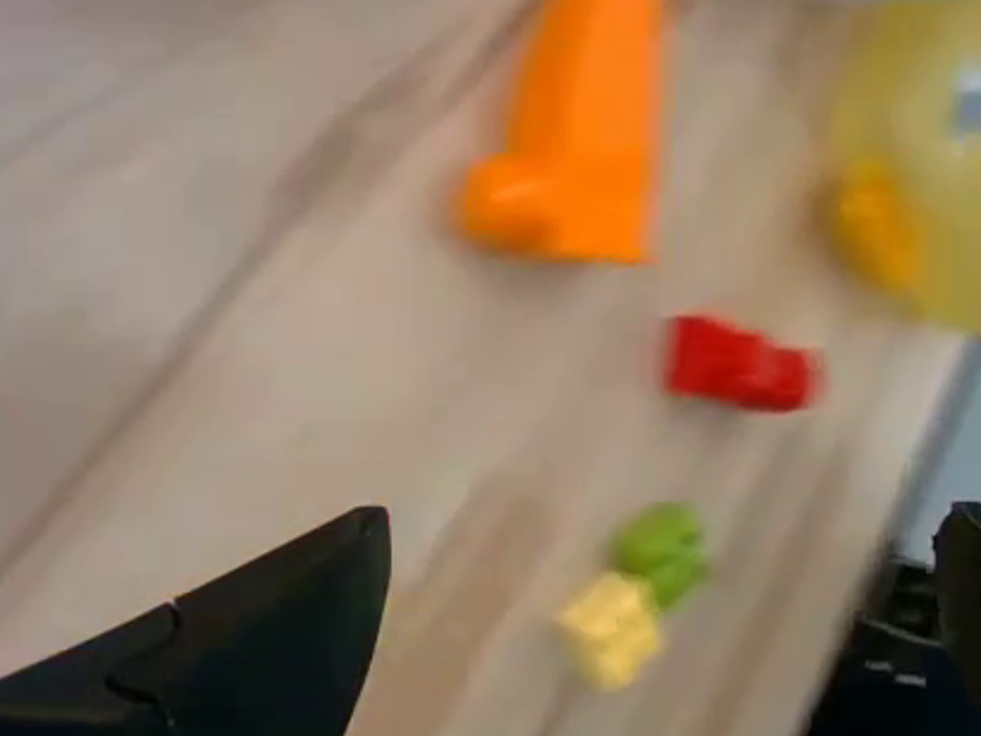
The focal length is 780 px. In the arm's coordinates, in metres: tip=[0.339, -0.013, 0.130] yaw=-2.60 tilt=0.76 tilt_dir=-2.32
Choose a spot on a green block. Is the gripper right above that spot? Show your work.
Green block: at (659, 555)
Where the gripper would land: (280, 409)
Error right in the picture ~ 0.135 m
Error up in the picture ~ -0.071 m
Picture right, in the arm's axes = (cos(yaw), sin(yaw)) = (cos(-2.60), sin(-2.60)) = (-0.857, -0.516)
Picture up, in the arm's axes = (-sin(yaw), cos(yaw)) = (0.516, -0.857)
Move = error right * picture right + error up * picture up = 0.135 * (-0.857, -0.516) + (-0.071) * (0.516, -0.857) = (-0.152, -0.009) m
New position = tip + move = (0.339, -0.013) + (-0.152, -0.009) = (0.187, -0.022) m
Distance to move = sqrt((-0.152)**2 + (-0.009)**2) = 0.152 m
Lined up (within 0.02 m)? 0.152 >= 0.02, so no
